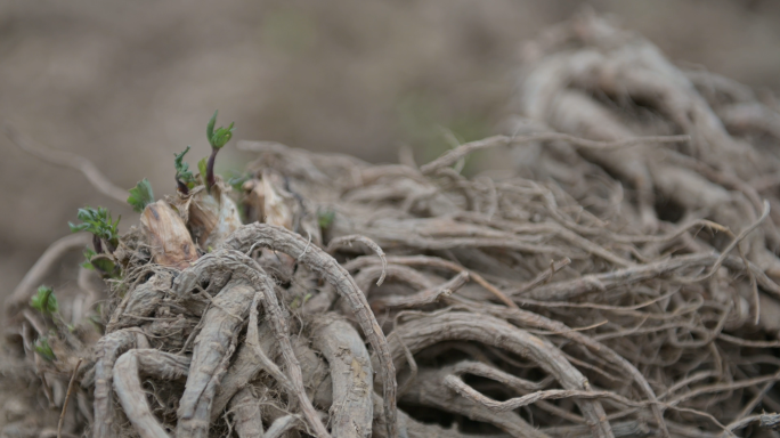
Input: So how long's the green leaf at column 97, row 224 in mm?
Output: 17 mm
Input: How far should the jaws open to grab the green leaf at column 97, row 224 in mm?
Output: 11 mm
Input: 40 mm wide hole, the pale cut end of root at column 168, row 236 pass or not
Write 1 for yes and 0 for no.
Output: 1
Input: how long the pale cut end of root at column 168, row 236 in real life
Give it in mm.
Output: 28 mm
Input: The length of the green sprout at column 216, row 146 is what in mm?
Output: 31 mm
Input: Using depth, how far is the green sprout at column 216, row 146 from the green leaf at column 97, row 224 in mm?
Output: 53 mm
